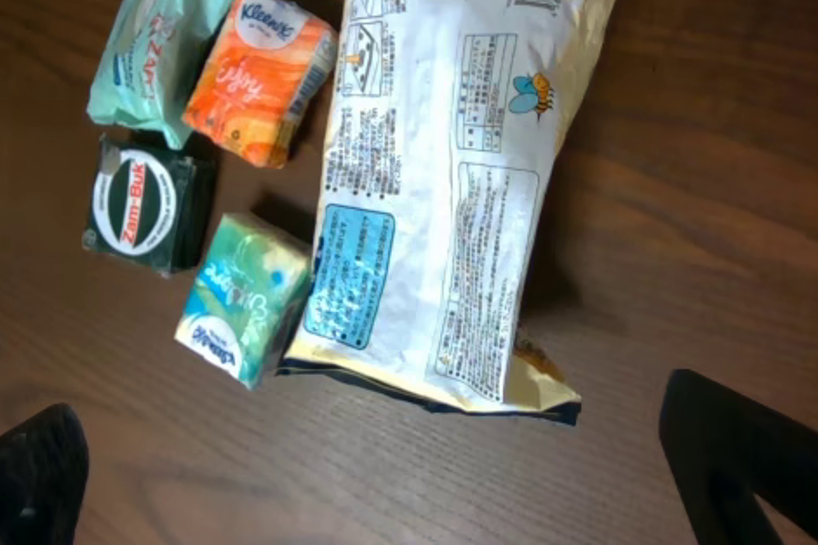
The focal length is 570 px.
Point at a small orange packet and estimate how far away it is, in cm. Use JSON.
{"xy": [268, 65], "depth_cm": 26.0}
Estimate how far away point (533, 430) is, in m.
0.26
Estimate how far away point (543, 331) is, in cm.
25.5
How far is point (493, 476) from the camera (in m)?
0.27
